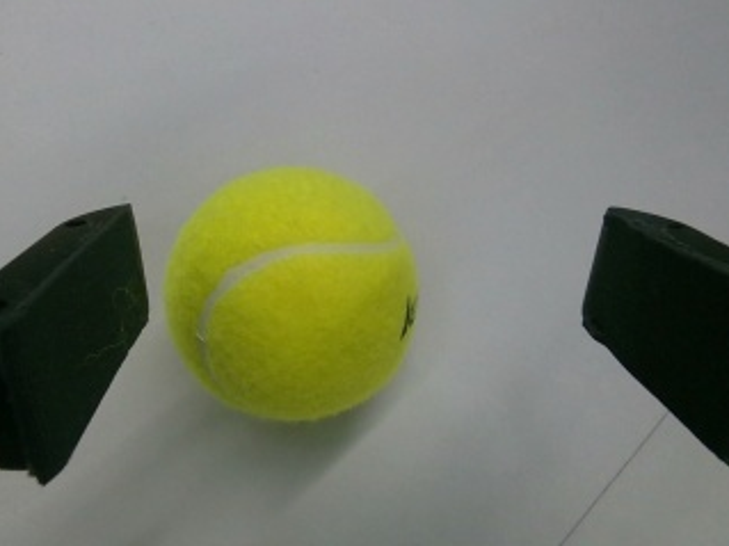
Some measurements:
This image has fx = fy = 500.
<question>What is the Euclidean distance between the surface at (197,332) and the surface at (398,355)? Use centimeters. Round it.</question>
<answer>5 cm</answer>
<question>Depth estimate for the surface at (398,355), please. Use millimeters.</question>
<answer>124 mm</answer>
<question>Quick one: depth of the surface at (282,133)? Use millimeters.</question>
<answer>193 mm</answer>
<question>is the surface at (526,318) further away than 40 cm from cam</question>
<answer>no</answer>
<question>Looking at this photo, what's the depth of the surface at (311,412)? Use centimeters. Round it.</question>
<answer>12 cm</answer>
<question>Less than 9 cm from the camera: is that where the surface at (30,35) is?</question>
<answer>no</answer>
